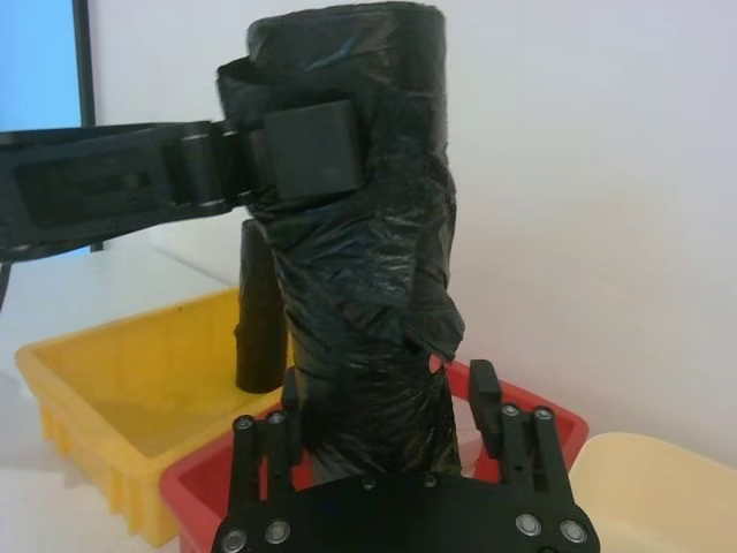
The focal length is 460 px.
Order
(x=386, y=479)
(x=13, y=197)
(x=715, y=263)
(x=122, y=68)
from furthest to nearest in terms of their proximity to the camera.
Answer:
(x=122, y=68), (x=715, y=263), (x=386, y=479), (x=13, y=197)

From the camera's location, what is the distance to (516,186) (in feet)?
1.28

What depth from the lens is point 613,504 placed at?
326 millimetres

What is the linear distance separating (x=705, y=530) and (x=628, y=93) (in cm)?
31.0

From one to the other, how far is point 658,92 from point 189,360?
455 mm

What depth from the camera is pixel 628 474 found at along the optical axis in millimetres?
320

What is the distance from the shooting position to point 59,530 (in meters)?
0.28

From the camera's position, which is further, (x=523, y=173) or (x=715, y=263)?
(x=523, y=173)

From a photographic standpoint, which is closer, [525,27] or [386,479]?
[386,479]

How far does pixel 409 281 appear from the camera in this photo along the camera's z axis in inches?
4.24

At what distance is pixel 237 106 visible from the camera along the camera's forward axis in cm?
9.9

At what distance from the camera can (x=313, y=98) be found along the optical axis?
94 millimetres

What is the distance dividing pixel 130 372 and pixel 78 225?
0.35m

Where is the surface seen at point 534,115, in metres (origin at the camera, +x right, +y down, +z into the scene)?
(0.136, -0.131, 0.371)

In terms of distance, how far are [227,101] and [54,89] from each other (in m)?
0.91

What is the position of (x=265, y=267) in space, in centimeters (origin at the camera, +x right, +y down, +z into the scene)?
(-8.6, -0.7, 38.0)

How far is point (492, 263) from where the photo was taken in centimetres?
41.9

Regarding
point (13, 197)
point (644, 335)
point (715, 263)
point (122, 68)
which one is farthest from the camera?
point (122, 68)

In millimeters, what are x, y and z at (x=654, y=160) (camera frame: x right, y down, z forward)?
(210, -84, 330)

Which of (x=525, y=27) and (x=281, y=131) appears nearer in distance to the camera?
(x=281, y=131)

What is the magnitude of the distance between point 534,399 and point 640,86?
24.5 centimetres

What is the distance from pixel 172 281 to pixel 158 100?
0.27 meters

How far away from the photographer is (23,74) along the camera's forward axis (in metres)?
0.84
